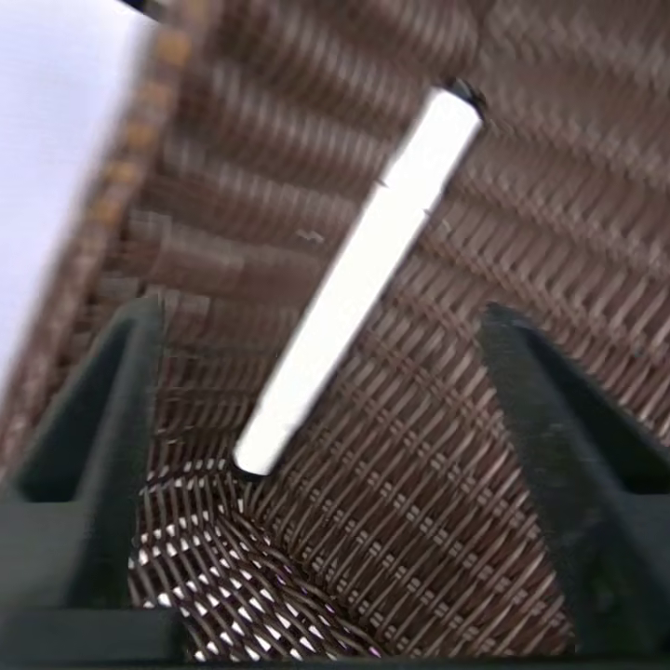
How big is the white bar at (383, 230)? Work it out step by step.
Actual span ≈ 15.4 cm
Endpoints: (244, 471), (468, 86)
Apparent span = √((468 - 244)² + (471 - 86)²) = 445 px
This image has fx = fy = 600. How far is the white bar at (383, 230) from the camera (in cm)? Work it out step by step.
Distance = focal length · actual span / apparent span = 600 · 15.4 / 445 = 20.8 cm
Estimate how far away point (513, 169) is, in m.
0.18
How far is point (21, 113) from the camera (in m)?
0.13
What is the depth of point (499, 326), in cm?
11.5
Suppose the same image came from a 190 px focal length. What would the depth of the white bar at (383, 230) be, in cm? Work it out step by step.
Distance = focal length · actual span / apparent span = 190 · 15.4 / 445 = 6.6 cm
